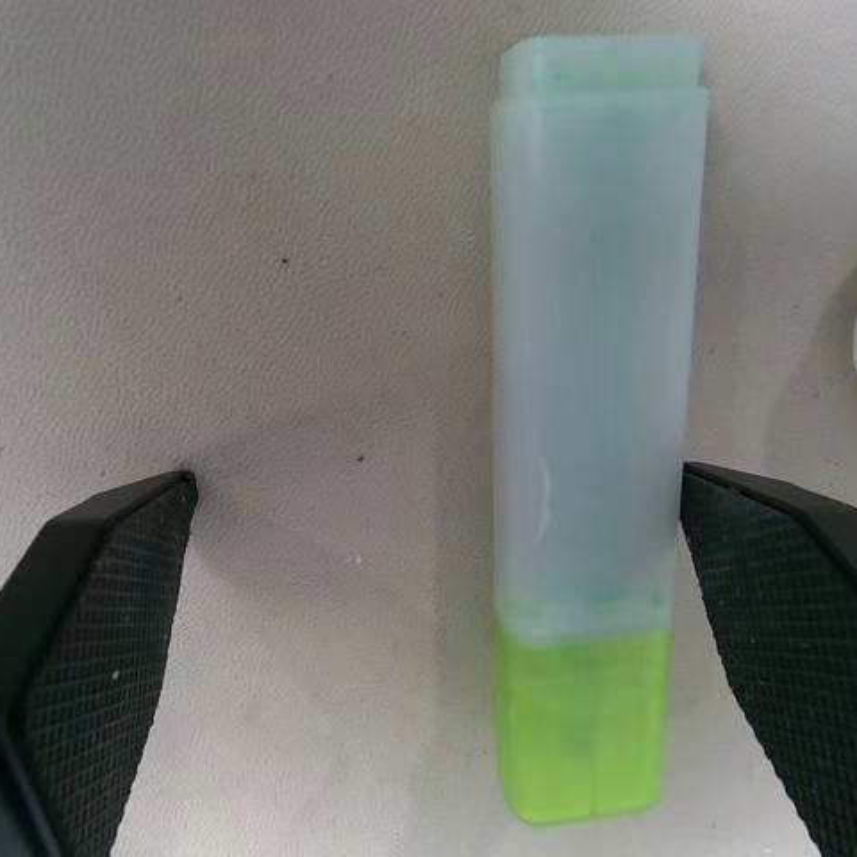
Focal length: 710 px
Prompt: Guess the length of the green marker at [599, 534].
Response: I'd guess 103 mm.

